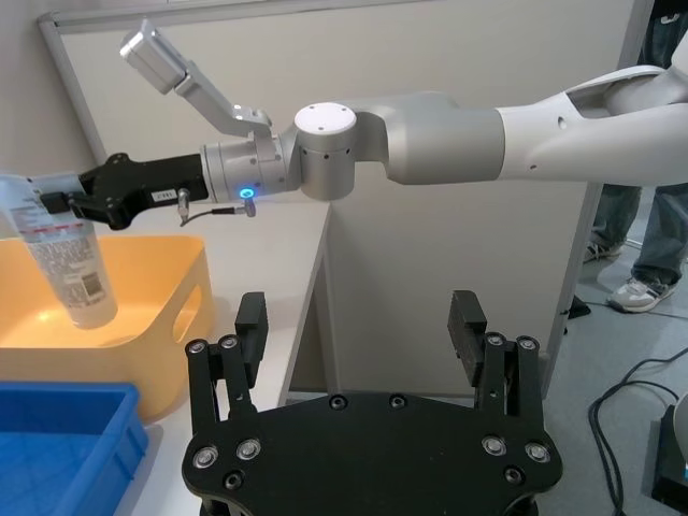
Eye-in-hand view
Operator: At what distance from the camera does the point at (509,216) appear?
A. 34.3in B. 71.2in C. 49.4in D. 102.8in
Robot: A
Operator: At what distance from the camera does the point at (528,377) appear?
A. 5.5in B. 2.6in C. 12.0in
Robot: A
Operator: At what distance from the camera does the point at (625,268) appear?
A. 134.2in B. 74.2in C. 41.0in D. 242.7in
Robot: B
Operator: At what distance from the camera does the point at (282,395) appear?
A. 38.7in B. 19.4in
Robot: B
